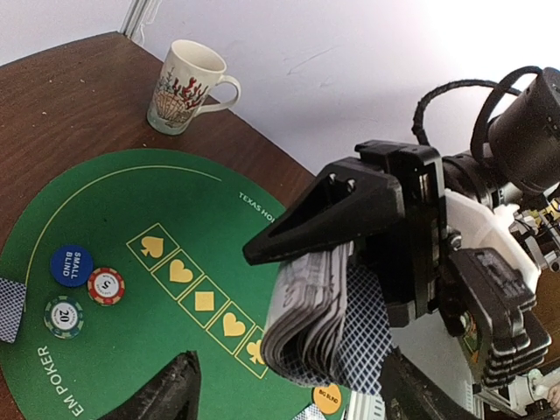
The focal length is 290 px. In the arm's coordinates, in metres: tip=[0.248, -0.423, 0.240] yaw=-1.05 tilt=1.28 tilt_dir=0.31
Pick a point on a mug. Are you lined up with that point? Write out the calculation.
Mug: at (193, 69)
Where the gripper would land if lowered straight down: (159, 407)
Error right in the image ≈ -0.108 m (as if seen from straight overhead; perspective puts the point's pixel right of the landing spot)
Error up in the image ≈ 0.367 m
Image right, in the arm's axes = (cos(yaw), sin(yaw)) = (cos(-1.05), sin(-1.05)) = (0.498, -0.867)
Image up, in the arm's axes = (-sin(yaw), cos(yaw)) = (0.867, 0.498)
Move = error right × image right + error up × image up = -0.108 × (0.498, -0.867) + 0.367 × (0.867, 0.498) = (0.264, 0.276) m
Goal = tip + move = (0.248, -0.423) + (0.264, 0.276) = (0.512, -0.147) m
Length of the move = √(0.264² + 0.276²) = 0.382 m
Lined up (within 0.02 m)? 0.382 ≥ 0.02, so no
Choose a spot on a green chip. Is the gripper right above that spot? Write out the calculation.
Green chip: at (63, 311)
Where the gripper would land if lowered straight down: (159, 407)
Error right in the image ≈ -0.115 m
Error up in the image ≈ 0.057 m
Image right, in the arm's axes = (cos(yaw), sin(yaw)) = (cos(-1.05), sin(-1.05)) = (0.498, -0.867)
Image up, in the arm's axes = (-sin(yaw), cos(yaw)) = (0.867, 0.498)
Move = error right × image right + error up × image up = -0.115 × (0.498, -0.867) + 0.057 × (0.867, 0.498) = (-0.008, 0.128) m
Goal = tip + move = (0.248, -0.423) + (-0.008, 0.128) = (0.240, -0.295) m
Length of the move = √((-0.008)² + 0.128²) = 0.128 m
Lined up (within 0.02 m)? 0.128 ≥ 0.02, so no
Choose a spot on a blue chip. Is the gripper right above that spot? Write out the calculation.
Blue chip: at (71, 262)
Where the gripper would land if lowered straight down: (159, 407)
Error right in the image ≈ -0.130 m
Error up in the image ≈ 0.113 m
Image right, in the arm's axes = (cos(yaw), sin(yaw)) = (cos(-1.05), sin(-1.05)) = (0.498, -0.867)
Image up, in the arm's axes = (-sin(yaw), cos(yaw)) = (0.867, 0.498)
Move = error right × image right + error up × image up = -0.130 × (0.498, -0.867) + 0.113 × (0.867, 0.498) = (0.033, 0.169) m
Goal = tip + move = (0.248, -0.423) + (0.033, 0.169) = (0.281, -0.254) m
Length of the move = √(0.033² + 0.169²) = 0.172 m
Lined up (within 0.02 m)? 0.172 ≥ 0.02, so no
